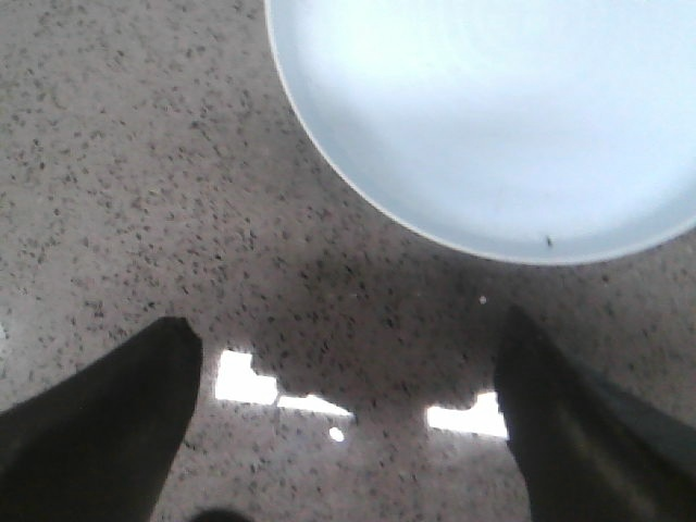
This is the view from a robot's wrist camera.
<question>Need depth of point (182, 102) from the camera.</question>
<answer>0.211m.</answer>
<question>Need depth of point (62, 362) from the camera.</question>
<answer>0.203m.</answer>
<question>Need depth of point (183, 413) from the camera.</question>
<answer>0.103m.</answer>
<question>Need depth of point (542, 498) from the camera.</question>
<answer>0.092m.</answer>
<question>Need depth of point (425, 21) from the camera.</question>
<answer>0.206m.</answer>
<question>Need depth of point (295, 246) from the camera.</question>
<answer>0.201m.</answer>
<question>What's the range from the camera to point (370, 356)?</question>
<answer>0.195m.</answer>
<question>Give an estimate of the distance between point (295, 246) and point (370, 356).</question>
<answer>0.049m.</answer>
